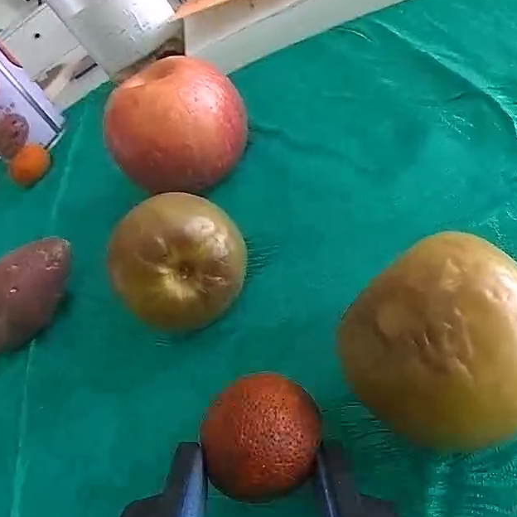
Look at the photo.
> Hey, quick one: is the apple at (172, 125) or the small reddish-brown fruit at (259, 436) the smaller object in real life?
the small reddish-brown fruit
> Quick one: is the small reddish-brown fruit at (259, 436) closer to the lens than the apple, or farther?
closer
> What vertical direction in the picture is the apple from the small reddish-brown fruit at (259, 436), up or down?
up
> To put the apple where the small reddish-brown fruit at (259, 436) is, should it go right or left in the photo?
right
